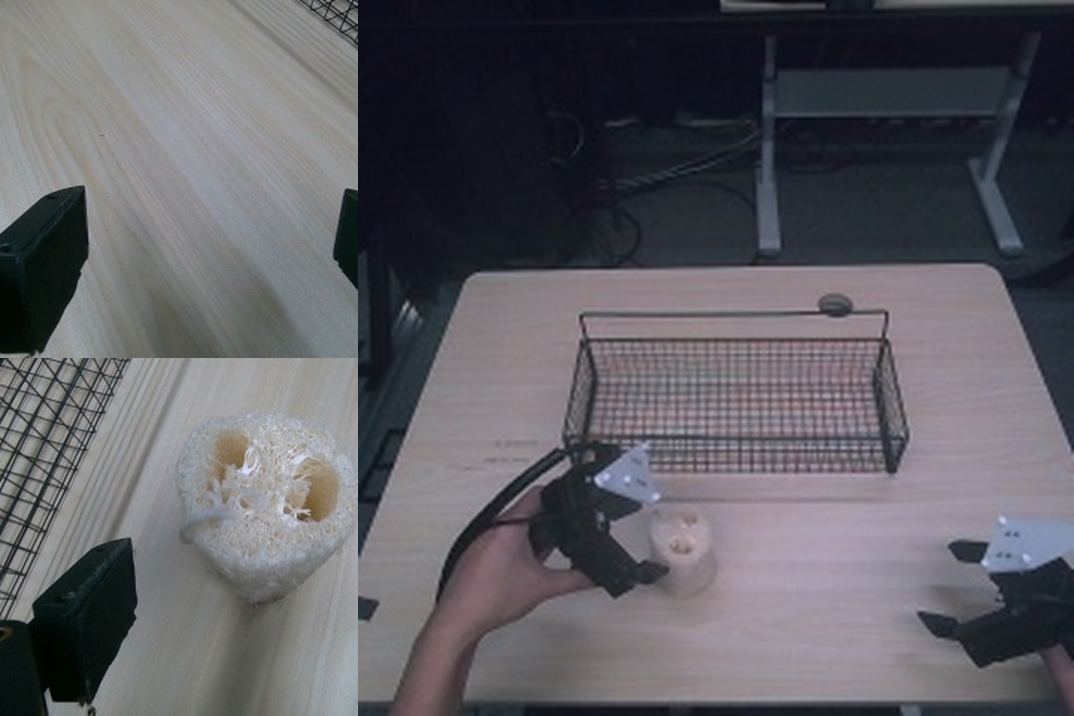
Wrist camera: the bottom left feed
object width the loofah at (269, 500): 6.0 cm
